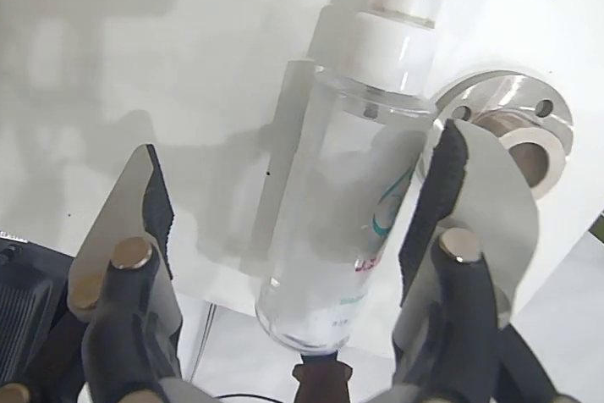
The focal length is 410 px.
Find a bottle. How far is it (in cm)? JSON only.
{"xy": [368, 118], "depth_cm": 11.3}
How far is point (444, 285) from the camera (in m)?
0.078
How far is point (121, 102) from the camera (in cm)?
14.9
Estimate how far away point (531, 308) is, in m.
1.023
